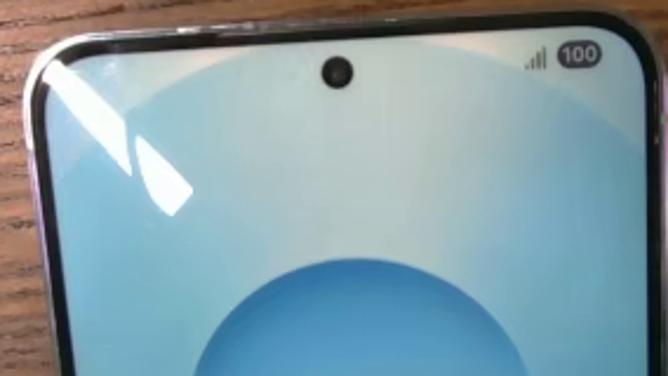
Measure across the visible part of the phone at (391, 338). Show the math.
Physical size ≈ 7.3 cm
Opposite edges: (57, 338), (662, 338)
Size in the image = 662 - 57 = 605 px
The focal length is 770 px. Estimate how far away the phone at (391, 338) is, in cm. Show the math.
Depth = focal length · physical size / size in the image = 770 · 7.3 / 605 = 9.3 cm
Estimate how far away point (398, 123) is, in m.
0.086
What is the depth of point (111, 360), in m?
0.091
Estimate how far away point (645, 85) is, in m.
0.087
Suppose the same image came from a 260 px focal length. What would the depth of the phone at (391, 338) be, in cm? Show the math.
Depth = focal length · physical size / size in the image = 260 · 7.3 / 605 = 3.1 cm
